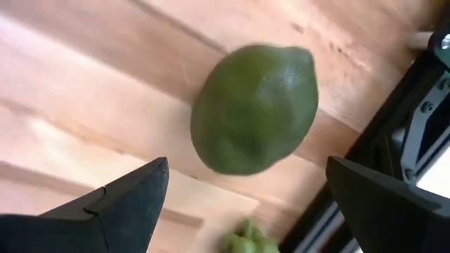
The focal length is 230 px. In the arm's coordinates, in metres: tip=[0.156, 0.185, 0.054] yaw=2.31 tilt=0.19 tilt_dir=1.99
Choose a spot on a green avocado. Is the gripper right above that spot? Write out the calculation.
Green avocado: pixel (253, 108)
Spot straight below the gripper: (237, 135)
Gap right in the picture: about 0.008 m
Gap up in the picture: about 0.017 m
Picture right, in the arm's axes = (cos(yaw), sin(yaw)) = (cos(2.31), sin(2.31)) = (-0.674, 0.739)
Picture up, in the arm's axes = (-sin(yaw), cos(yaw)) = (-0.739, -0.674)
Move = gap right * picture right + gap up * picture up = 0.008 * (-0.674, 0.739) + 0.017 * (-0.739, -0.674) = (-0.018, -0.006) m
Goal = tip + move = (0.156, 0.185) + (-0.018, -0.006) = (0.138, 0.179) m
Distance to move = sqrt((-0.018)^2 + (-0.006)^2) = 0.019 m
Lined up (within 0.02 m)? 0.019 < 0.02, so yes
